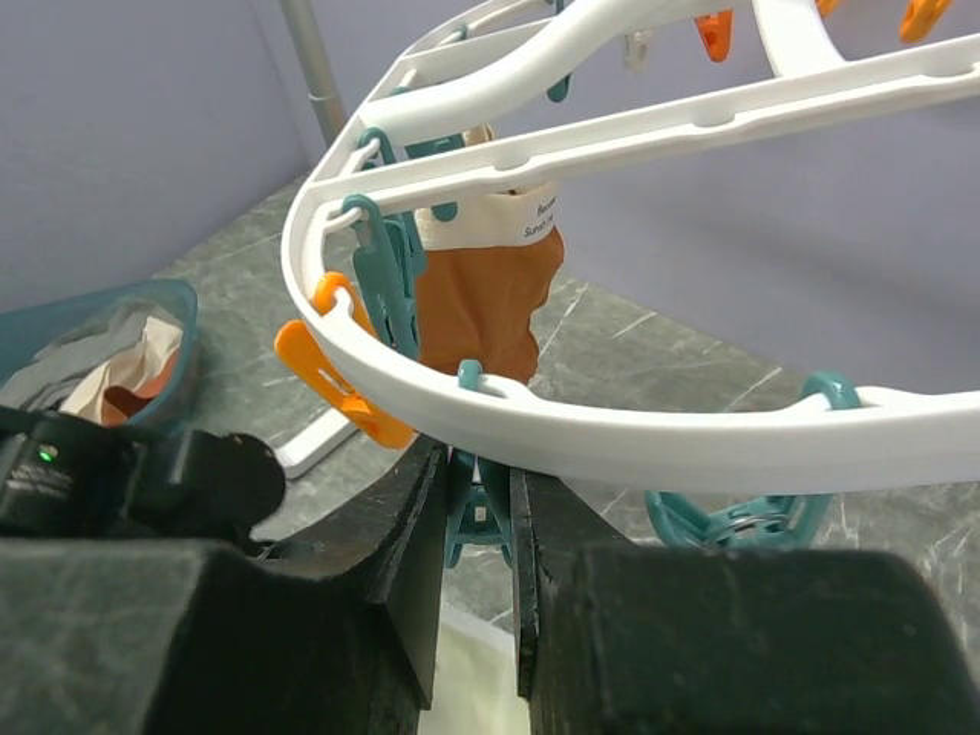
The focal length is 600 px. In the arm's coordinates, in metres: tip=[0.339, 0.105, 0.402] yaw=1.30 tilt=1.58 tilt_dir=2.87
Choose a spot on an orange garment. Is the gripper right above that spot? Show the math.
Orange garment: at (461, 310)
Going straight down, the gripper lands at: (554, 728)
Gap right in the image ≈ -0.019 m
Gap up in the image ≈ 0.104 m
Image right, in the arm's axes = (cos(yaw), sin(yaw)) = (cos(1.30), sin(1.30)) = (0.267, 0.964)
Image up, in the arm's axes = (-sin(yaw), cos(yaw)) = (-0.964, 0.267)
Move = gap right × image right + gap up × image up = -0.019 × (0.267, 0.964) + 0.104 × (-0.964, 0.267) = (-0.105, 0.009) m
Goal = tip + move = (0.339, 0.105) + (-0.105, 0.009) = (0.234, 0.114) m
Length of the move = √((-0.105)² + 0.009²) = 0.105 m
Lined up (within 0.02 m)? 0.105 ≥ 0.02, so no
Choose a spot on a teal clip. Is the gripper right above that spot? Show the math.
Teal clip: at (478, 519)
Going straight down, the gripper lands at: (554, 728)
Gap right in the image ≈ 0.000 m
Gap up in the image ≈ -0.022 m, ignoring height (the point only appears above the landing spot because of the viewpoint)
Image right, in the arm's axes = (cos(yaw), sin(yaw)) = (cos(1.30), sin(1.30)) = (0.267, 0.964)
Image up, in the arm's axes = (-sin(yaw), cos(yaw)) = (-0.964, 0.267)
Move = gap right × image right + gap up × image up = 0.000 × (0.267, 0.964) + (-0.022) × (-0.964, 0.267) = (0.021, -0.006) m
Goal = tip + move = (0.339, 0.105) + (0.021, -0.006) = (0.360, 0.099) m
Length of the move = √(0.021² + (-0.006)²) = 0.022 m
Lined up (within 0.02 m)? 0.022 ≥ 0.02, so no
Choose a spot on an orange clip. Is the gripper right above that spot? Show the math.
Orange clip: at (297, 348)
Going straight down, the gripper lands at: (554, 728)
Gap right in the image ≈ -0.050 m
Gap up in the image ≈ 0.027 m
Image right, in the arm's axes = (cos(yaw), sin(yaw)) = (cos(1.30), sin(1.30)) = (0.267, 0.964)
Image up, in the arm's axes = (-sin(yaw), cos(yaw)) = (-0.964, 0.267)
Move = gap right × image right + gap up × image up = -0.050 × (0.267, 0.964) + 0.027 × (-0.964, 0.267) = (-0.039, -0.041) m
Goal = tip + move = (0.339, 0.105) + (-0.039, -0.041) = (0.300, 0.064) m
Length of the move = √((-0.039)² + (-0.041)²) = 0.057 m
Lined up (within 0.02 m)? 0.057 ≥ 0.02, so no
